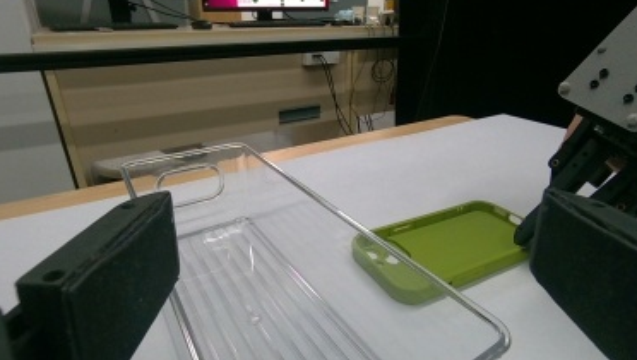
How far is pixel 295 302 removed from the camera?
24.7 cm

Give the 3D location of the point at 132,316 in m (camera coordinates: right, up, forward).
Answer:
(-0.036, -0.026, 0.071)

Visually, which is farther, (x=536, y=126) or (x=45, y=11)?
(x=45, y=11)

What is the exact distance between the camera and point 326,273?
26.7 centimetres

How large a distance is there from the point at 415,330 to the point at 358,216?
17.1cm

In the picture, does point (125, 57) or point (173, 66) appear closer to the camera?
point (125, 57)

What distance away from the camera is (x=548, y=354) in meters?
0.21

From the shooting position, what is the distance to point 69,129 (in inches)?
48.56

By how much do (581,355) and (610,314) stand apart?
184mm

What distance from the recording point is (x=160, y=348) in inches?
8.36

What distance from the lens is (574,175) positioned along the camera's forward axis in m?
0.27

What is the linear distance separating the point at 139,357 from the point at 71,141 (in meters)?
1.30

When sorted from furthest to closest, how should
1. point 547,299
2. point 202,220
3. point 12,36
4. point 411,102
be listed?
point 411,102
point 12,36
point 202,220
point 547,299

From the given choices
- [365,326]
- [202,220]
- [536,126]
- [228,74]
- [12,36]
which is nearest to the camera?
[365,326]

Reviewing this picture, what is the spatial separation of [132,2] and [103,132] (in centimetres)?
77.9

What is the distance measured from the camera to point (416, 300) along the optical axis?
18.7 cm

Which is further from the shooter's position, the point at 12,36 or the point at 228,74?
the point at 228,74

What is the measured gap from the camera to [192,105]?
1.43 meters

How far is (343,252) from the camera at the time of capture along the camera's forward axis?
0.25 metres

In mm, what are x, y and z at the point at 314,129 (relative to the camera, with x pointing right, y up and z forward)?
(-21, 237, 1751)

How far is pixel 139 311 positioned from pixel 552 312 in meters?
0.26

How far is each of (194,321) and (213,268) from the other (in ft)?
0.18

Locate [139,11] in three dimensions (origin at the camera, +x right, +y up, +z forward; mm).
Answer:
(-904, 852, 1857)
